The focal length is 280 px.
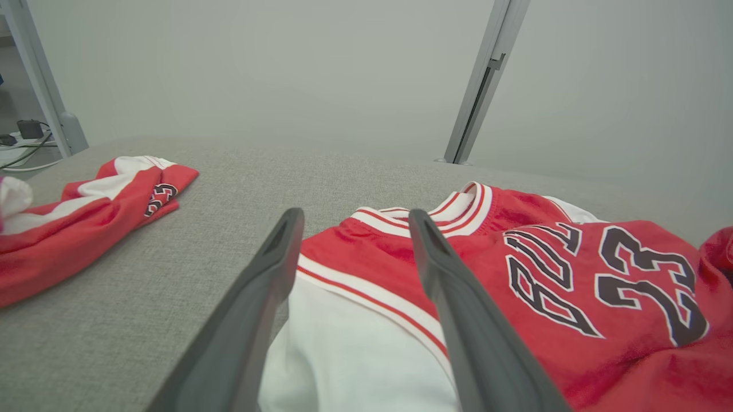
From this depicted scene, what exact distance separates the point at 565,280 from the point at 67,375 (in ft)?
1.024

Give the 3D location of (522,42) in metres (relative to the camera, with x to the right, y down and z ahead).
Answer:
(0.336, -0.334, 0.588)

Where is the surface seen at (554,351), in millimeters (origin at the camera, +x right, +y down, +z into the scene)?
(107, 87, 155)

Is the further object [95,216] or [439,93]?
[439,93]

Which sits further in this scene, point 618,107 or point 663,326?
point 618,107

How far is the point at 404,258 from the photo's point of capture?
0.700 ft

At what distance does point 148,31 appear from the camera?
1.916ft

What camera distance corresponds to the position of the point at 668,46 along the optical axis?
22.62 inches

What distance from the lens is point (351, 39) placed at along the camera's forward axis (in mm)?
591

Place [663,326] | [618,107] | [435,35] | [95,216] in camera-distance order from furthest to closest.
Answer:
1. [618,107]
2. [435,35]
3. [95,216]
4. [663,326]

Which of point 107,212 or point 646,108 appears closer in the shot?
point 107,212

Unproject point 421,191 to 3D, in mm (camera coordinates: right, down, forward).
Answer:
(65, -7, 326)

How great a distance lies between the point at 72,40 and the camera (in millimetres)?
593

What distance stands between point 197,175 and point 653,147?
1.037 metres

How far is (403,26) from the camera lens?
0.575m

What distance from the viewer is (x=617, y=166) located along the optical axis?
74.4 centimetres

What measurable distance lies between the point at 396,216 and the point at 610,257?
0.175m

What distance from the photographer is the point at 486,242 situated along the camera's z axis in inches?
8.67

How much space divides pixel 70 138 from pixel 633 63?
4.690ft

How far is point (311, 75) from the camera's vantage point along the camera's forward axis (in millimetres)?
633

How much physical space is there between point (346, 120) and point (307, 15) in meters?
0.232

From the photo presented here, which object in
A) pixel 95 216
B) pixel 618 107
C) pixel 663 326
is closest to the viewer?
pixel 663 326

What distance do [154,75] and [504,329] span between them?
839mm
